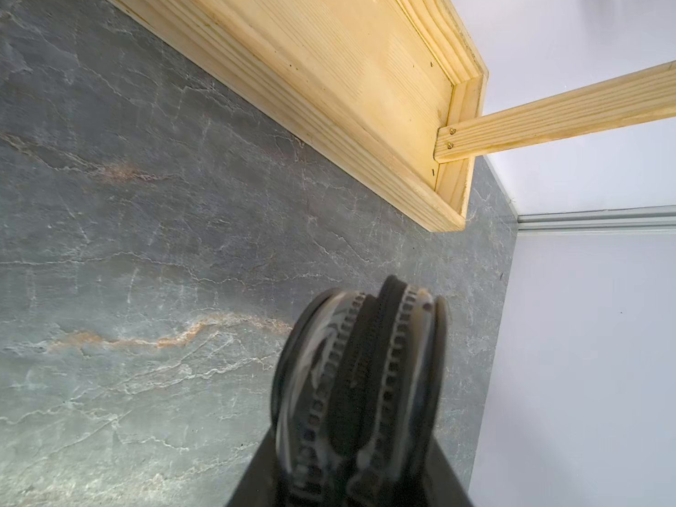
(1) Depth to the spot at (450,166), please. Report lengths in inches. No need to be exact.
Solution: 17 in
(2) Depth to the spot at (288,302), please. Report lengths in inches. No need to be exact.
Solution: 11 in
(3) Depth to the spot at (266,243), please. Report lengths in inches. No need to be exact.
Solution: 11 in
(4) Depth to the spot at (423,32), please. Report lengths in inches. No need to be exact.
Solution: 16 in
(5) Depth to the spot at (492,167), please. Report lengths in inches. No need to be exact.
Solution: 24 in
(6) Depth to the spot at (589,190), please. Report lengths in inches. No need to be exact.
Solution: 24 in
